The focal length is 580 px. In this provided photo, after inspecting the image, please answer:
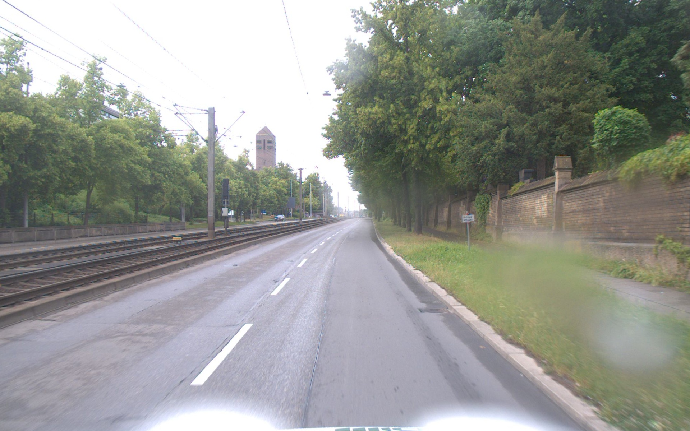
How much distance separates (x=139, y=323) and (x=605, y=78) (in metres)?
28.3

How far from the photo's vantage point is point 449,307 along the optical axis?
9625mm

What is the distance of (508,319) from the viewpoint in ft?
24.1

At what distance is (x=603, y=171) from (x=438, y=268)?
6192 millimetres

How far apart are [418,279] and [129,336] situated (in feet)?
26.0

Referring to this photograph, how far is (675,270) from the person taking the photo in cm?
1185

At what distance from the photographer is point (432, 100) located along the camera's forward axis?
104 ft

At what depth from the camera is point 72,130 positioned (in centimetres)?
3776

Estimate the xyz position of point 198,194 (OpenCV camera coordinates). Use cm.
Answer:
(-1718, -193, 6540)

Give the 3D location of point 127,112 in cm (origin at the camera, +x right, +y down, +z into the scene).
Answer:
(-2095, -891, 5445)

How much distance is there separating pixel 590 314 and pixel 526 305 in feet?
3.09

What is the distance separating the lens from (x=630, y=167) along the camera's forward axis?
1363 centimetres

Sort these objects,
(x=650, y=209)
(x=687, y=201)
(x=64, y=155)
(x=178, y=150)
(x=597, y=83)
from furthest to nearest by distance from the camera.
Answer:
(x=178, y=150)
(x=64, y=155)
(x=597, y=83)
(x=650, y=209)
(x=687, y=201)

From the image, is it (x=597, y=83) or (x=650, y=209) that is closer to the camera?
(x=650, y=209)

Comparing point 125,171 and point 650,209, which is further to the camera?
point 125,171

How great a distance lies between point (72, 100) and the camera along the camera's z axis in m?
42.4

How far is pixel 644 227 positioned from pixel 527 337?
8.50 metres

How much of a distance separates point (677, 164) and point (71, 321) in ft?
37.0

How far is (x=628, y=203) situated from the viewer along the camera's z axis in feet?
46.8

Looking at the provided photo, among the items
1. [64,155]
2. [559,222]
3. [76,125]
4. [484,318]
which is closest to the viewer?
[484,318]

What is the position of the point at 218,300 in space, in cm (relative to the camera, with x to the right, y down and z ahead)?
(-236, 152, 1038)

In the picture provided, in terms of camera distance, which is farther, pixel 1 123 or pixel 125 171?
pixel 125 171

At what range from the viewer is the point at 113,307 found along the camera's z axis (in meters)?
9.36
